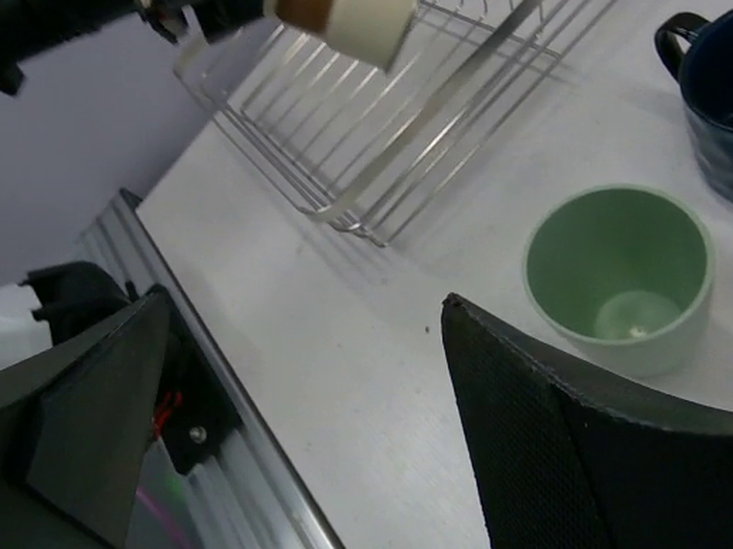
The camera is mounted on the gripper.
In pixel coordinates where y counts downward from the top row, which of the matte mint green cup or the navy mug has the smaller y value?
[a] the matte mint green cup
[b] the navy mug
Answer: b
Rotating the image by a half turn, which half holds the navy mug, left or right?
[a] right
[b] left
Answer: b
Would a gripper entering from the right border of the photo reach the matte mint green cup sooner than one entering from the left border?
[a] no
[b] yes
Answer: b
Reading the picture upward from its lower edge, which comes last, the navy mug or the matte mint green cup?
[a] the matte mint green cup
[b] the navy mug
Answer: b
